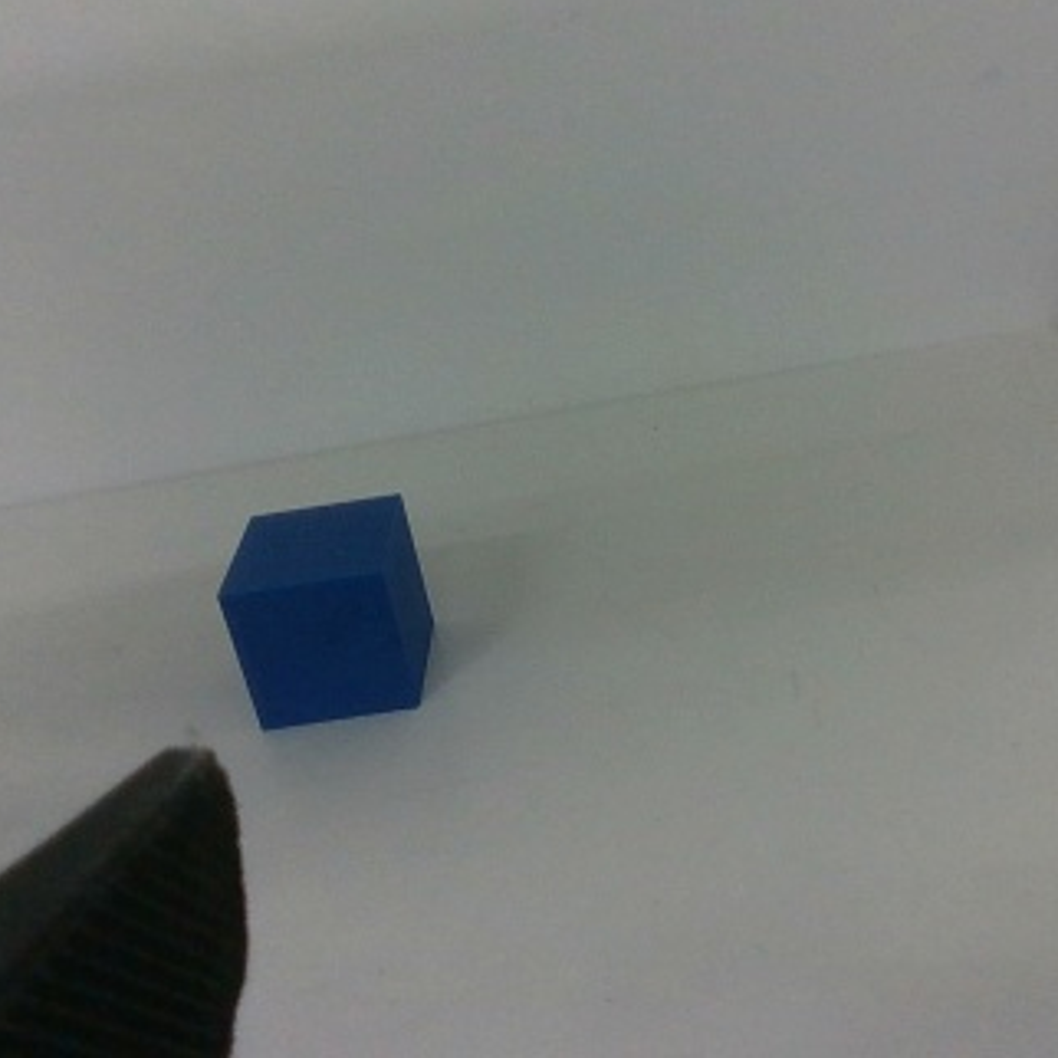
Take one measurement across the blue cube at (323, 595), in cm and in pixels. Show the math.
Real span: about 6.7 cm
Edge pixels: (310, 510), (343, 718)
Apparent span = sqrt((343 - 310)^2 + (718 - 510)^2) = 211 px
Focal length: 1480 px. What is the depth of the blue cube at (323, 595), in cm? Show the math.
Depth = focal length * real span / apparent span = 1480 * 6.7 / 211 = 47.0 cm
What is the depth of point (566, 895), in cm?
38.5
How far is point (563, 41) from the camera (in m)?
0.60
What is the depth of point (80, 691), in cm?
51.1
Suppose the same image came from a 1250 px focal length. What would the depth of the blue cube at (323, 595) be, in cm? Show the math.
Depth = focal length * real span / apparent span = 1250 * 6.7 / 211 = 39.7 cm
